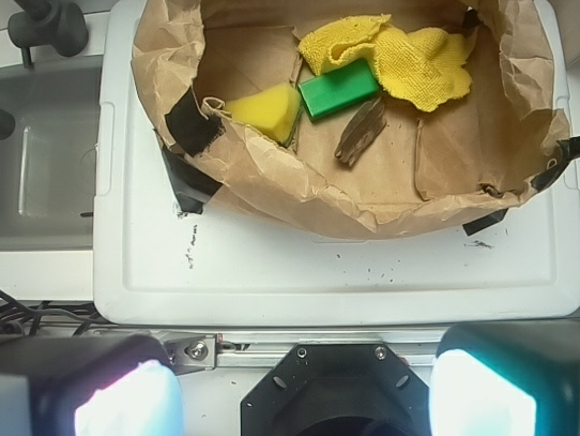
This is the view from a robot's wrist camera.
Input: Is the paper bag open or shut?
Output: The paper bag is open.
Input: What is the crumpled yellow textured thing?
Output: A cloth
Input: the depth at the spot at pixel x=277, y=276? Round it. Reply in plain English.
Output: Somewhere near 28 centimetres.
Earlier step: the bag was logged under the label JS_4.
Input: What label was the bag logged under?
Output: JS_4
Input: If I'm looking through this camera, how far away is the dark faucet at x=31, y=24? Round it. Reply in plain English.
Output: The dark faucet at x=31, y=24 sits about 29 centimetres away.
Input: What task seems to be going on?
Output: The robot seems to be putting items into, or picking them out of, a paper bag.
